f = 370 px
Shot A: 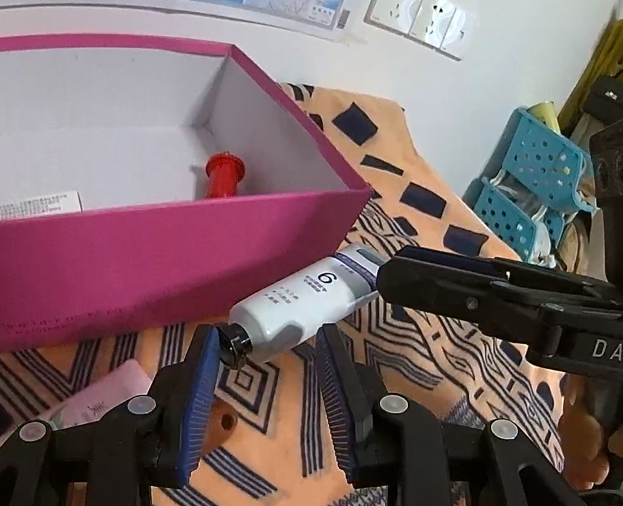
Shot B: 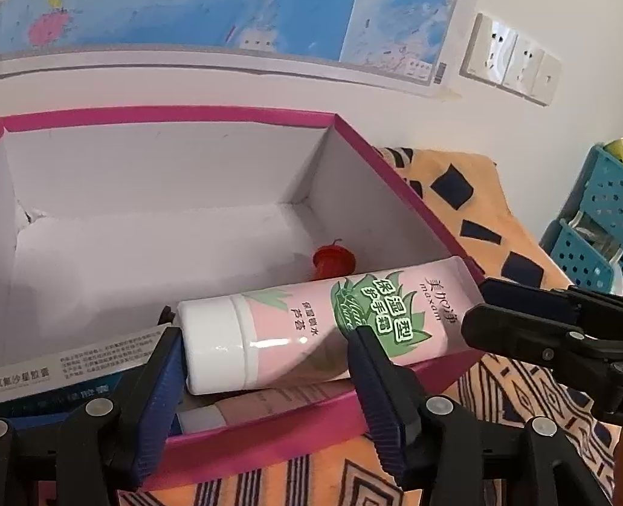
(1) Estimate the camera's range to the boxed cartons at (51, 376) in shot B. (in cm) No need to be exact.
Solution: 13 cm from the camera.
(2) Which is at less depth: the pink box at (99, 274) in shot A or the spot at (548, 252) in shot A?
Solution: That's the pink box at (99, 274) in shot A.
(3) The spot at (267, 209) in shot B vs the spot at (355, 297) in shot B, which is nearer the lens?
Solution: Closer: the spot at (355, 297) in shot B
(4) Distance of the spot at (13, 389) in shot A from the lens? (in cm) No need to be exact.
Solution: The camera is 15 cm from the spot at (13, 389) in shot A.
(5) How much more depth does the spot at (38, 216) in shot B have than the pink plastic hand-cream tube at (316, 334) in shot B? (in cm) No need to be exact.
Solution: Looks like 14 cm.
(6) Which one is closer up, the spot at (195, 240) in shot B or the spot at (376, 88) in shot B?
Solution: The spot at (195, 240) in shot B sits closer.
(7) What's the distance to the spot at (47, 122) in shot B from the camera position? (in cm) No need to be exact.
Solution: It's roughly 21 cm from the lens.
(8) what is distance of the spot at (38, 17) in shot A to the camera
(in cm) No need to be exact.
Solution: 23 cm, roughly.
